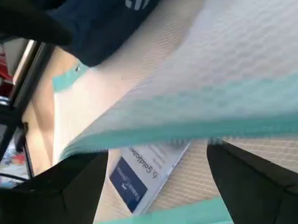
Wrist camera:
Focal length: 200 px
What distance is the blue-and-white card @ (139, 168) from the camera at, in centimeters? Digits only.
=> 19.1
What distance separates the surface at (155, 57) from the blue-and-white card @ (139, 168), in centimeters? Digits only.
=> 11.1
If I'm looking through this camera, how far away is the surface at (30, 92), in centimeters? Digits only.
=> 42.1
Work out how far the surface at (120, 155) is from the camera's viewpoint. Measure in centimeters. Digits only.
=> 21.0
How far do you reckon the surface at (22, 109) is from the surface at (287, 165), in centimeters? Digits only.
=> 47.1
In terms of distance to the camera, which is greater: the surface at (287, 165) or the surface at (174, 40)?
=> surface at (174, 40)
Has the surface at (22, 109) got more than 83 centimeters of space between it and the camera?
=> Nope
Who's closer to the camera, the surface at (86, 63) or the surface at (155, 57)?
=> surface at (155, 57)
